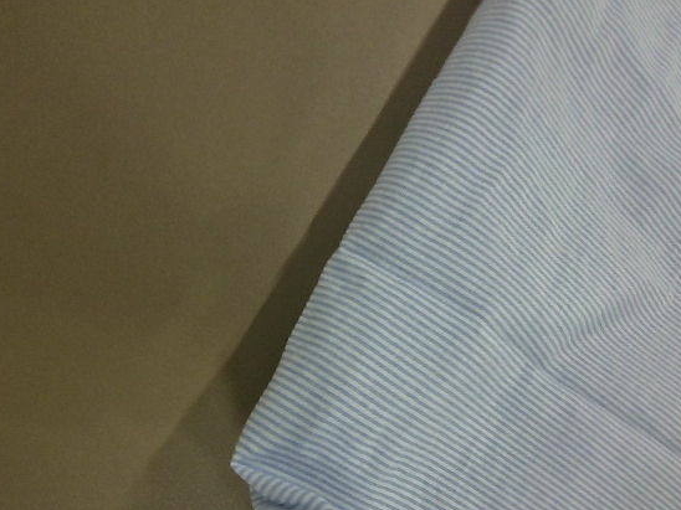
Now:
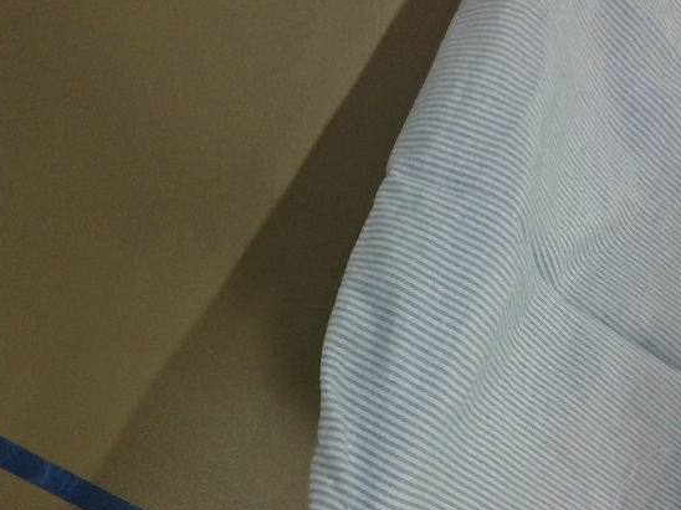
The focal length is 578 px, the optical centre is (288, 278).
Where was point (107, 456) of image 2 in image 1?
out of view
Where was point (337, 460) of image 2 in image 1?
out of view
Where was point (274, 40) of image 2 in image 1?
[202, 125]
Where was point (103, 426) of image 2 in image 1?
out of view
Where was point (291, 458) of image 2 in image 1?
out of view
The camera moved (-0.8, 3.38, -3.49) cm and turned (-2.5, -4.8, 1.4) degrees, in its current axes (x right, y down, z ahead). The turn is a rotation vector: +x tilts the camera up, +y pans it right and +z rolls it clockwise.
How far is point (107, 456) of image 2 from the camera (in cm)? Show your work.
Match in image 1: out of view, so can't triangulate
Depth by eye ≈ 21.8 cm
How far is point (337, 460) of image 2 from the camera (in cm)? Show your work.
Match in image 1: out of view, so can't triangulate
Depth by eye ≈ 18.6 cm
